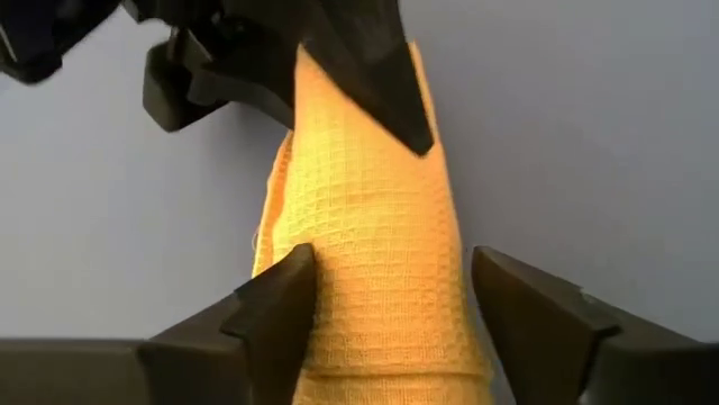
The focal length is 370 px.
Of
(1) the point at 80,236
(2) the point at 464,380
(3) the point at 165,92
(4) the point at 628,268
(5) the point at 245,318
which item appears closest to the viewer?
(5) the point at 245,318

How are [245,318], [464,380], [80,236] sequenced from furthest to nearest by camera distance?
[80,236] → [464,380] → [245,318]

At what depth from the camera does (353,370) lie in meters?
0.093

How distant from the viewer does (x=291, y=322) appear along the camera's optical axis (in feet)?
0.266

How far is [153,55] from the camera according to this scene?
0.540 ft

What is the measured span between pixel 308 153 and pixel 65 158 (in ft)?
0.828

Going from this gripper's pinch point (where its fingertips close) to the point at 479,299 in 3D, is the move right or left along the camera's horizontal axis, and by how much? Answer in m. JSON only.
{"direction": "right", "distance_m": 0.024}

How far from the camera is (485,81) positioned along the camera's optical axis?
0.175 metres

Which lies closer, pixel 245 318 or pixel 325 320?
pixel 245 318

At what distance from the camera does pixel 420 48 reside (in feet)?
0.644

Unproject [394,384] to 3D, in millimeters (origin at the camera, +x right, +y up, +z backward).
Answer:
(8, -45, -92)

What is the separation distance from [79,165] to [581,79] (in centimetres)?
31.7

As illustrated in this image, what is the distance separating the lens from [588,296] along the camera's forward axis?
0.241 feet

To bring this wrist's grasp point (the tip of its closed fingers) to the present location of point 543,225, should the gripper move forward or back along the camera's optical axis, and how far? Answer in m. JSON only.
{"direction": "forward", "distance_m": 0.033}

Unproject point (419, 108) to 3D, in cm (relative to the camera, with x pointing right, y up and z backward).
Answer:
(1.8, 3.2, -11.6)

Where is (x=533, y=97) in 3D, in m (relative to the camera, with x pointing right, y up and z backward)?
(0.077, 0.050, -0.164)

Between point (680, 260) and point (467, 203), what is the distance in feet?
0.244

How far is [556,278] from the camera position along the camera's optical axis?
8.3 centimetres

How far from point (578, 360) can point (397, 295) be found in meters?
0.045

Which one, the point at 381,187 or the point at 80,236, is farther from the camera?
the point at 80,236

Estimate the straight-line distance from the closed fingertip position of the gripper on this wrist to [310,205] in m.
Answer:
0.033

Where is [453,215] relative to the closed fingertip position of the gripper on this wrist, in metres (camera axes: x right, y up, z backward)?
(0.019, 0.017, -0.006)

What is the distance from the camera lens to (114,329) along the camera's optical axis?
195mm

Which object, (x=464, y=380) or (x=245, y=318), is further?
(x=464, y=380)

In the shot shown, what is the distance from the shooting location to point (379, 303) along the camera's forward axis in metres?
0.098

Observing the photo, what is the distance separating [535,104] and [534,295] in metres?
0.115

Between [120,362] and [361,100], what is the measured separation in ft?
0.321
